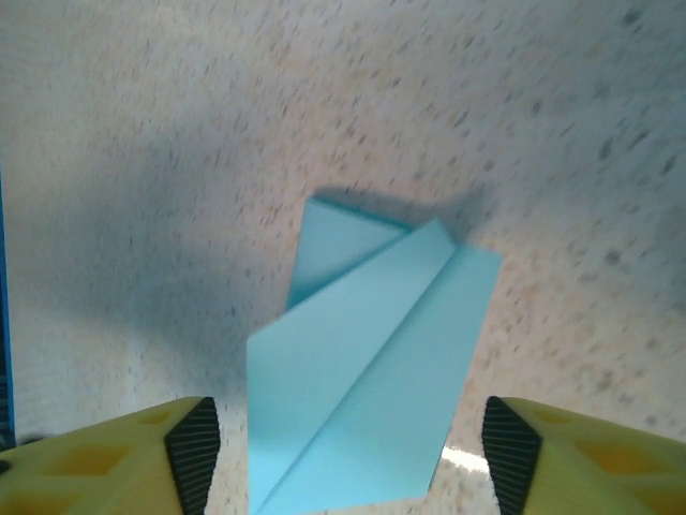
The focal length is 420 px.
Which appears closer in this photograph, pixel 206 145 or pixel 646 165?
pixel 646 165

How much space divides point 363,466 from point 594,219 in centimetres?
13.8

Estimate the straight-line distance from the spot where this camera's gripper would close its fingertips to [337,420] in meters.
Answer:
0.11

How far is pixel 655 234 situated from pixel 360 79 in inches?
4.82

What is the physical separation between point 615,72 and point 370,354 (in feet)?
0.42

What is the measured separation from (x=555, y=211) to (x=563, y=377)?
0.173ft

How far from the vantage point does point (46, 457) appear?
0.210 feet

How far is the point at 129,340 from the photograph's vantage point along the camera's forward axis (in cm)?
33.6

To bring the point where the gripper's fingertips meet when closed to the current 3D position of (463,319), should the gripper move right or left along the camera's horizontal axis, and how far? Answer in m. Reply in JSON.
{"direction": "right", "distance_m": 0.042}

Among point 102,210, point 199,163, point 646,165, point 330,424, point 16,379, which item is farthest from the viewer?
point 16,379

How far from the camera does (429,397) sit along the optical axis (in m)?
0.16

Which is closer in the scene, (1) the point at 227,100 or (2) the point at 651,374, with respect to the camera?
(2) the point at 651,374

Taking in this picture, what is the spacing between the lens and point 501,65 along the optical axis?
141 millimetres

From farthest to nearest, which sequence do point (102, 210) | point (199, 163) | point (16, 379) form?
point (16, 379) → point (102, 210) → point (199, 163)

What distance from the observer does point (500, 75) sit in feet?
0.46

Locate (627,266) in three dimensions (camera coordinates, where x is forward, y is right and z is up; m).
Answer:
(0.121, 0.082, -0.001)

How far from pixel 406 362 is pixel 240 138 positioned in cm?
14.9

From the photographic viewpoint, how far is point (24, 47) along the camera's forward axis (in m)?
0.47

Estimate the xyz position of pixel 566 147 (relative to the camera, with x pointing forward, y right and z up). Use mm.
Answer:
(129, 69, 35)

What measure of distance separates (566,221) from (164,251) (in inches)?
9.96

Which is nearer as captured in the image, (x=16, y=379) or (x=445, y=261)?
(x=445, y=261)

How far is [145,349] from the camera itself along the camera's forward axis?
318 millimetres

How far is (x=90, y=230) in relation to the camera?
14.84 inches

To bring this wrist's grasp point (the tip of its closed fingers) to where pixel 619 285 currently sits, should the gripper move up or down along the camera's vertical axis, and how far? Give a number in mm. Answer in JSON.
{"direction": "up", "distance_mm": 28}

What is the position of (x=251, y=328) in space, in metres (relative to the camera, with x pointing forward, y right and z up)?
(0.233, -0.052, -0.037)

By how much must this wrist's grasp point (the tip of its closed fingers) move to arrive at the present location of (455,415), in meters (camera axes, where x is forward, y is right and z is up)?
(0.065, 0.040, -0.023)

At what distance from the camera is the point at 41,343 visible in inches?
19.31
